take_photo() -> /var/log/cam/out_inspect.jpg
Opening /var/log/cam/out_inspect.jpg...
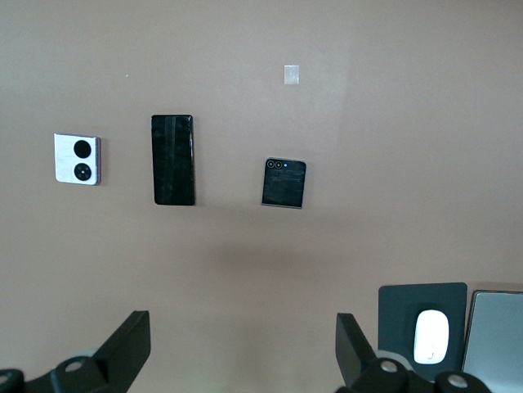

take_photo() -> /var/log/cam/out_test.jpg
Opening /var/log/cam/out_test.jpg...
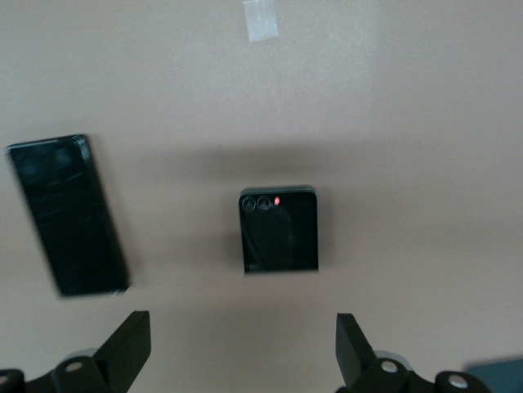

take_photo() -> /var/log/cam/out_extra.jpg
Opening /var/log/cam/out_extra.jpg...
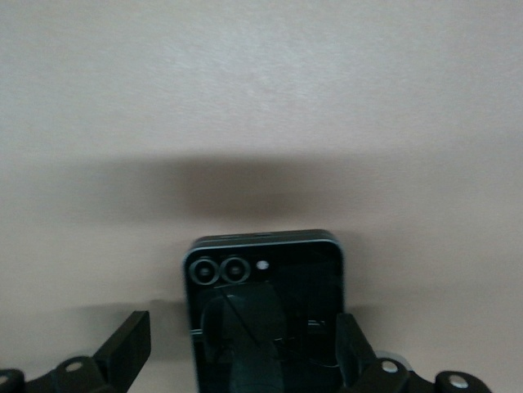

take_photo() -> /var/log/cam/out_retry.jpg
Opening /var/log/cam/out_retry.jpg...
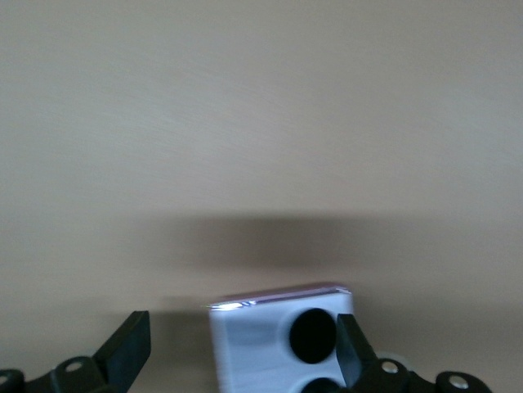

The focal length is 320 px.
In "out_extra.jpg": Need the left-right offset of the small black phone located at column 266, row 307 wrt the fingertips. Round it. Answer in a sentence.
Seen from the wrist camera, the small black phone located at column 266, row 307 is offset from the fingertips by 1 centimetre to the right.
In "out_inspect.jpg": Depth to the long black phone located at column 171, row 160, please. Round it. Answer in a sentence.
The long black phone located at column 171, row 160 sits 55 centimetres from the camera.
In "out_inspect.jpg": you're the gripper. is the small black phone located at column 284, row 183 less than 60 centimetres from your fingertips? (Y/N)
Y
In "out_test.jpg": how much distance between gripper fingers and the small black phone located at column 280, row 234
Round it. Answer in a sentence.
Distance from the claw tips to the small black phone located at column 280, row 234 is estimated at 13 centimetres.
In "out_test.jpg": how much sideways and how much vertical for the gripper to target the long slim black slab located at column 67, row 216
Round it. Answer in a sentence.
The lateral and vertical move bringing the gripper in line with the long slim black slab located at column 67, row 216 is 18 centimetres to the left and 3 centimetres up.
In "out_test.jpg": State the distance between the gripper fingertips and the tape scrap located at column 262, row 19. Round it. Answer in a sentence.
Measured from the fingertips, the tape scrap located at column 262, row 19 is 22 centimetres away.
